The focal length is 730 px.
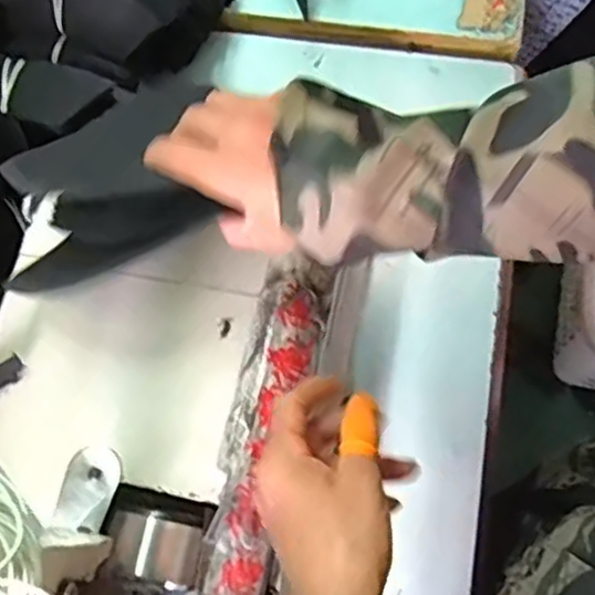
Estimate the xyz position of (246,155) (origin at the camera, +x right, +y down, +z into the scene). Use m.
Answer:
(-0.028, -0.076, 0.385)

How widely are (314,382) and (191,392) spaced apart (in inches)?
3.66

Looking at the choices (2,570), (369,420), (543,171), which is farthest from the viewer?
(369,420)

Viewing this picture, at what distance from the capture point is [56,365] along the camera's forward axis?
0.482 metres

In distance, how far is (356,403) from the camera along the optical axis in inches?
16.22

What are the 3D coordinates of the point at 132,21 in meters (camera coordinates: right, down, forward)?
(-0.133, -0.221, 0.570)

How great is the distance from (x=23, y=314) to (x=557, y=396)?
1023 millimetres

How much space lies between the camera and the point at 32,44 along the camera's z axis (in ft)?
1.945

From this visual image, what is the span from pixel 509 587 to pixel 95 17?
20.29 inches

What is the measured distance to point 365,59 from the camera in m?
0.703

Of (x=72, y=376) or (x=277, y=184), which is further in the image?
(x=72, y=376)

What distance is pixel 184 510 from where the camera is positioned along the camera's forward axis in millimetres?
454

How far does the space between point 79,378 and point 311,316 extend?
15.8 cm

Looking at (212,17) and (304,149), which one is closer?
(304,149)

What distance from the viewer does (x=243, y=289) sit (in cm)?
49.1

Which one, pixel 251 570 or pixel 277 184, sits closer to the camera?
pixel 277 184

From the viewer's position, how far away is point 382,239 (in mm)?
382

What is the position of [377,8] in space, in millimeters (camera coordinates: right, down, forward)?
(79, -284, 702)

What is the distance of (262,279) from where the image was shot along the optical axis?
49.0cm

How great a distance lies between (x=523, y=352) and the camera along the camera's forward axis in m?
1.324

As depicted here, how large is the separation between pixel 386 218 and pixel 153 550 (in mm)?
245

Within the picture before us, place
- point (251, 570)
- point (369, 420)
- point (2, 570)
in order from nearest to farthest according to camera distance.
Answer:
point (2, 570), point (369, 420), point (251, 570)

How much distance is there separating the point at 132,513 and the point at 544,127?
1.068ft
